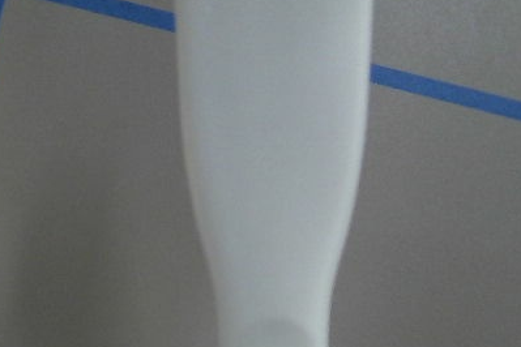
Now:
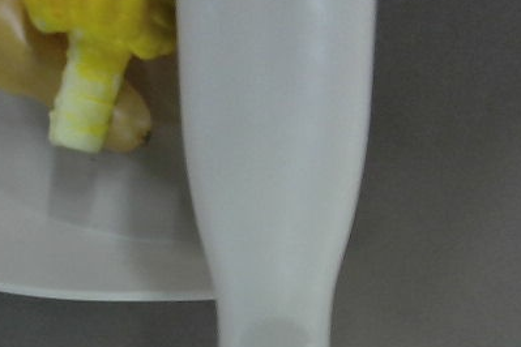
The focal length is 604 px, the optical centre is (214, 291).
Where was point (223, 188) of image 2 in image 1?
moved
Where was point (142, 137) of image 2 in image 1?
out of view
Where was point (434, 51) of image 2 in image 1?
out of view
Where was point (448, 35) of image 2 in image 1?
out of view
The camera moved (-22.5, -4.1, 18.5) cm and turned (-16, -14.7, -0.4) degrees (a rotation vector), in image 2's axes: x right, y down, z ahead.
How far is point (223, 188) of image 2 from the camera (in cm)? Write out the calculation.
Match in image 1: it moved, so can't triangulate
Depth: about 12.5 cm
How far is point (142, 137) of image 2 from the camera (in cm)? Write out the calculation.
Match in image 1: out of view, so can't triangulate
Depth: about 19.5 cm
